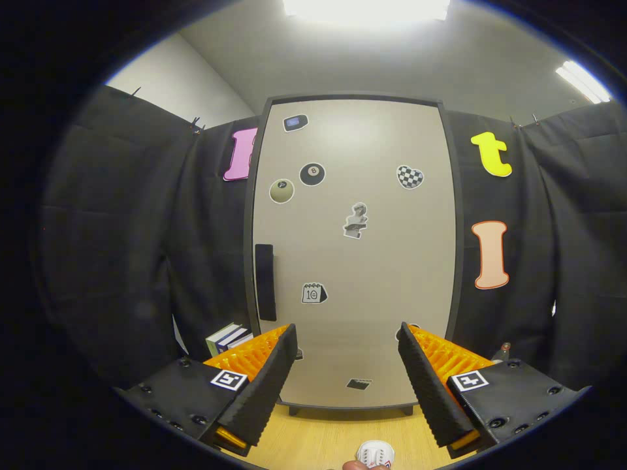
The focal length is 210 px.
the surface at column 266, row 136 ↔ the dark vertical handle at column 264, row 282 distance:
30.2 centimetres
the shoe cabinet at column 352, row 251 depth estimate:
32.7 centimetres
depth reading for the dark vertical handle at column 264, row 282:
33.3 centimetres
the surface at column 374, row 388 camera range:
32.1 centimetres
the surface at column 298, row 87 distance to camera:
126.7 centimetres
